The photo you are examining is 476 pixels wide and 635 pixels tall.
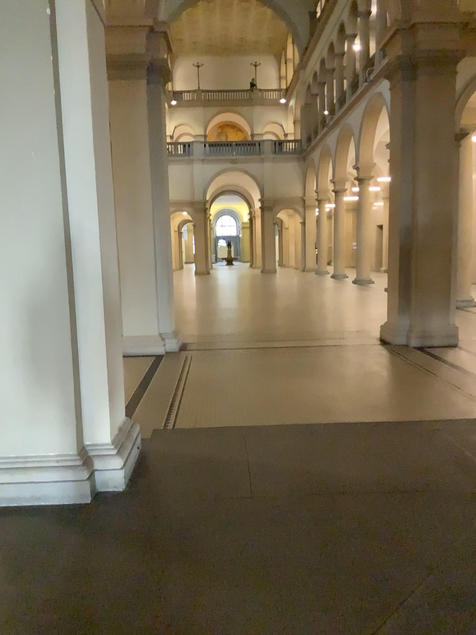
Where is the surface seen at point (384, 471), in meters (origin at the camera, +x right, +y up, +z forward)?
(1.00, -1.09, 3.56)

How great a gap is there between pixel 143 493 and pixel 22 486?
0.75m

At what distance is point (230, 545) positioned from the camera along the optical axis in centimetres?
271

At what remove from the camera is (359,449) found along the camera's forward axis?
3.97 meters

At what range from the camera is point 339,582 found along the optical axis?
241 centimetres

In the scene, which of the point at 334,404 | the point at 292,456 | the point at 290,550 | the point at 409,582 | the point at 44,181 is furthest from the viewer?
the point at 334,404

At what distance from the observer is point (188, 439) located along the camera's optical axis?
13.9 ft

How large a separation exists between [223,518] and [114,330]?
1395 millimetres

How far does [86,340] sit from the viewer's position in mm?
3332

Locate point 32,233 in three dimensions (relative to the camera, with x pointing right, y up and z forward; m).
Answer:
(-1.23, 0.46, 3.15)

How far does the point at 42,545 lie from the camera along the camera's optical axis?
2.75 metres

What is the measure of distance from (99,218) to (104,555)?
76.1 inches

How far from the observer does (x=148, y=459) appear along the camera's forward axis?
3889mm

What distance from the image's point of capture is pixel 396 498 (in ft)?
10.4

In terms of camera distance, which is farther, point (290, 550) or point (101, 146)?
point (101, 146)

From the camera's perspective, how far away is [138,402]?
4.88 meters

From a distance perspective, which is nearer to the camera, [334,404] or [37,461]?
[37,461]

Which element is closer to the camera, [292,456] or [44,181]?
[44,181]

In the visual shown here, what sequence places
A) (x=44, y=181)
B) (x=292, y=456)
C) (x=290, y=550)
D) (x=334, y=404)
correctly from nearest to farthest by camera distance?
(x=290, y=550), (x=44, y=181), (x=292, y=456), (x=334, y=404)

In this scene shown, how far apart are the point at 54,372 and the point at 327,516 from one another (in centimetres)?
184

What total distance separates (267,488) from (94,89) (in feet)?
8.91

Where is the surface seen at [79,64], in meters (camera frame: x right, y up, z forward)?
(-0.94, 1.47, 3.15)

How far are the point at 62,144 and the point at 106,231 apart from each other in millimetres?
574
